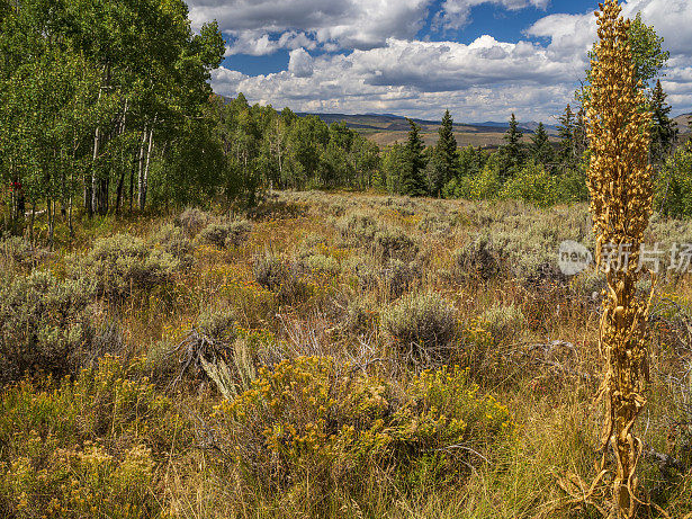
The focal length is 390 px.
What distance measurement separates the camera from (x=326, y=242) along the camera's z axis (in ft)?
32.7

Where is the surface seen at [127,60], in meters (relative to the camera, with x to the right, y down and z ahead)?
(-8.10, -7.41, 14.56)

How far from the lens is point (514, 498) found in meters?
2.29

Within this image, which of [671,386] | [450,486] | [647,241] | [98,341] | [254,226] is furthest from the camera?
[254,226]

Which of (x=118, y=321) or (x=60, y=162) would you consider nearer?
(x=118, y=321)

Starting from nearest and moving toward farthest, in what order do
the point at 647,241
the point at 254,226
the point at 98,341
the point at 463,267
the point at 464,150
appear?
the point at 98,341
the point at 463,267
the point at 647,241
the point at 254,226
the point at 464,150

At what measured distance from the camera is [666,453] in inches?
104

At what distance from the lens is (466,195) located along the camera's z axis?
49462mm

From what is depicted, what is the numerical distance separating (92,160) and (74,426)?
9.79 metres

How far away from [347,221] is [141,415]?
917 cm

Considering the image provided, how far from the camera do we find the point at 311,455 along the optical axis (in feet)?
8.37

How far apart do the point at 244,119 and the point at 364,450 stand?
58.4 m

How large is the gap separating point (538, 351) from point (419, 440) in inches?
82.5

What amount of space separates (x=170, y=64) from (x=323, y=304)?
1624 centimetres

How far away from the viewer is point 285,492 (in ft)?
8.25

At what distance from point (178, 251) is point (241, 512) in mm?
7228

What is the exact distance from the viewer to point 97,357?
3.98m

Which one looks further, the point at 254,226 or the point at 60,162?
the point at 254,226

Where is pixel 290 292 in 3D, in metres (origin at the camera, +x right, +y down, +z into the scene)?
(-0.85, 0.50, 6.01)

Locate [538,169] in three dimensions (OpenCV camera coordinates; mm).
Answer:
(10574, -4942, 20792)

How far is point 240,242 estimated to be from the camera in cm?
1081

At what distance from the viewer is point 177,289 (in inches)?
251

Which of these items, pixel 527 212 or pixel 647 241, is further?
pixel 527 212
